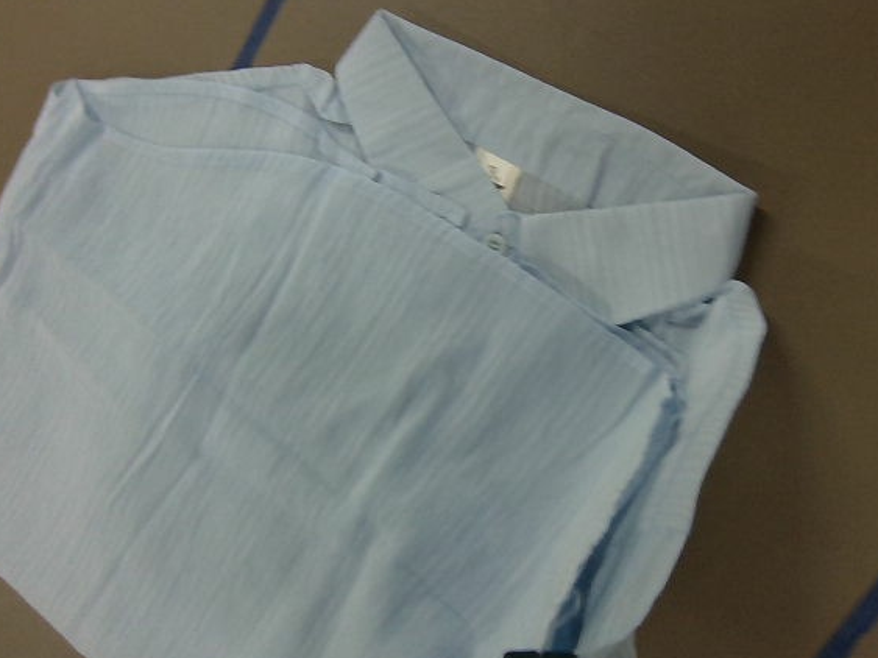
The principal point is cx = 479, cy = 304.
[request] How many mm is the top button from the camera along each axis? The axes are x right, y down, z forward; give signed x, y, z.
[reply] (8, -31, 346)
[request] If the camera's axes are x right, y down, z forward, what are the coordinates of the collar relative to the camera, in mm?
[reply] (75, -31, 327)
